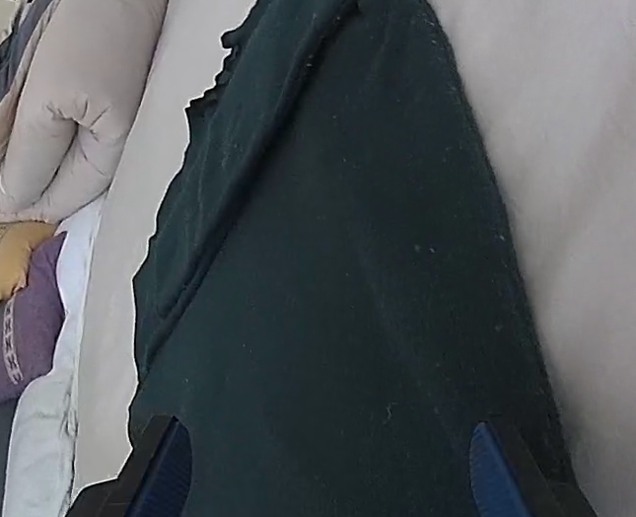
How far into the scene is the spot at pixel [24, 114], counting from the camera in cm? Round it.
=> 159
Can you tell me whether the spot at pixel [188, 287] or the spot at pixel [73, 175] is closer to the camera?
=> spot at pixel [188, 287]
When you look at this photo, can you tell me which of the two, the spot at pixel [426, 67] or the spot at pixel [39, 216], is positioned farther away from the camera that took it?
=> spot at pixel [39, 216]
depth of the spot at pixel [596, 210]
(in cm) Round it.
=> 17
